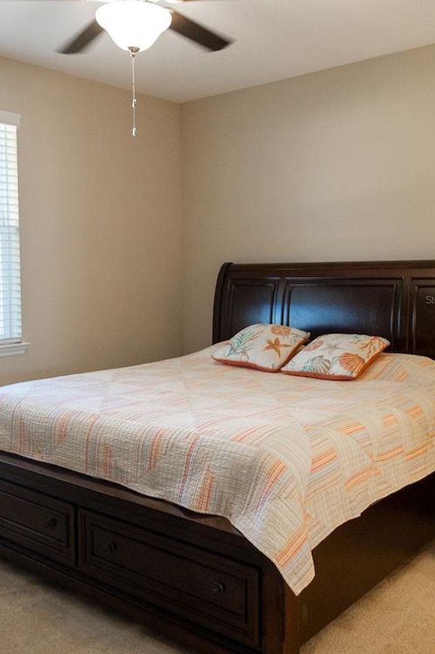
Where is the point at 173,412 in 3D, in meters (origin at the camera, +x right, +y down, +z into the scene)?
(-0.18, 0.35, 2.69)

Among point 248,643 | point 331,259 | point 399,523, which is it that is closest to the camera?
point 248,643

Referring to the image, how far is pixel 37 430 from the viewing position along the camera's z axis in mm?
2869

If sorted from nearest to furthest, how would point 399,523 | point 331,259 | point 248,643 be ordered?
point 248,643, point 399,523, point 331,259

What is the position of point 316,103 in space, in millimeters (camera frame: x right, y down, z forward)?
(664, -1493, 4410)

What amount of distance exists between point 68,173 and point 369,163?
1970 mm

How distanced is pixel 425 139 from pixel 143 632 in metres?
3.08

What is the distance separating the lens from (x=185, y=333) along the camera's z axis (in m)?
5.36

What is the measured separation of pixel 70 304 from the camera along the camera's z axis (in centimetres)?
446

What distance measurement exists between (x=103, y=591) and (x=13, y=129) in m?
2.79

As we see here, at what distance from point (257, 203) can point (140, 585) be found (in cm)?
302

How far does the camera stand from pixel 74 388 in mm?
3206

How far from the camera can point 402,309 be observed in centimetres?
391

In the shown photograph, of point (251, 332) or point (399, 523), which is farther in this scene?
point (251, 332)

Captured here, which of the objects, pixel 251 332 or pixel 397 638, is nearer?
pixel 397 638

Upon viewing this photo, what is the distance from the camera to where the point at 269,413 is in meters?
2.67

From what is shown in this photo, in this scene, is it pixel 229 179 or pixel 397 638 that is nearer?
pixel 397 638

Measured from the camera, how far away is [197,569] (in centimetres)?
231

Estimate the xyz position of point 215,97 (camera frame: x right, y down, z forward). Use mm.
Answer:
(-13, -1742, 4965)

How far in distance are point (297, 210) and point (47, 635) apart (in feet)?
10.2

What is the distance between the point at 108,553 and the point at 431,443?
4.91 ft

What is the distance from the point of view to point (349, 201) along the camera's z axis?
432cm

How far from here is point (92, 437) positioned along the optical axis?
2645 millimetres
